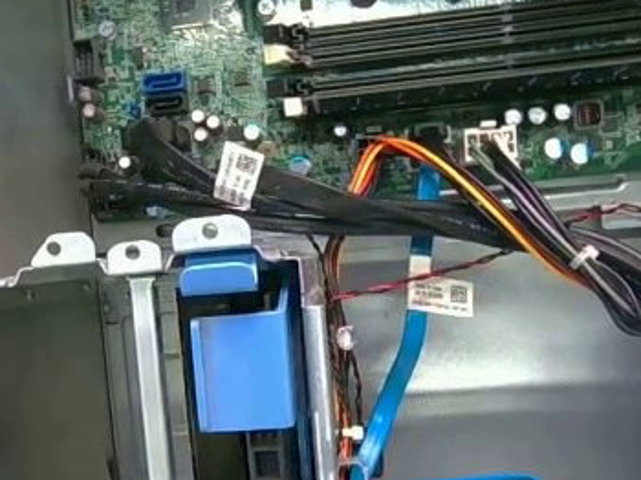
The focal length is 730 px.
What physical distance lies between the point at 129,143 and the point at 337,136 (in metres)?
0.084

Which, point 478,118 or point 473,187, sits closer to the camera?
point 473,187

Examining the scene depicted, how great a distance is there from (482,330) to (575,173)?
0.243ft

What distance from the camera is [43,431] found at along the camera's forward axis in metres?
0.233

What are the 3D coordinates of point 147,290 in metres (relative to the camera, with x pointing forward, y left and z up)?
(0.163, 0.039, -0.011)

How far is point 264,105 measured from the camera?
11.85 inches

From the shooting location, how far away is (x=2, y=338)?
0.693 feet

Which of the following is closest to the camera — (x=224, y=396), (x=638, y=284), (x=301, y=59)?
(x=224, y=396)

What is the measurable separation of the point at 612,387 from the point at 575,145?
10.4 centimetres

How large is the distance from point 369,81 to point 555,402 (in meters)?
0.156

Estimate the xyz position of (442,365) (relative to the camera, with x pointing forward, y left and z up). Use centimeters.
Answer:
(31.8, -5.2, -5.5)

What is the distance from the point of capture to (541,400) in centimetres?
31.5

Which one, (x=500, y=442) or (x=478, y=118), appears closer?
(x=478, y=118)

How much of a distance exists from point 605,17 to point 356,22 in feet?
0.304

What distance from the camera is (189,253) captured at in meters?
0.160

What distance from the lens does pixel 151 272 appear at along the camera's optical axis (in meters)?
0.160

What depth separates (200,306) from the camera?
0.161m

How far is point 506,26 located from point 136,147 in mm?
148

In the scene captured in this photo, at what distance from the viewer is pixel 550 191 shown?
30.3 centimetres

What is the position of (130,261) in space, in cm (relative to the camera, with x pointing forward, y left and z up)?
(16.0, 4.2, -0.5)

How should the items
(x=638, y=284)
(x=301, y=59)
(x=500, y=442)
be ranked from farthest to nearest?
(x=500, y=442)
(x=301, y=59)
(x=638, y=284)

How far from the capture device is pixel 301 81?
29.2cm

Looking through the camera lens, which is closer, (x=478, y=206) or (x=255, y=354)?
(x=255, y=354)
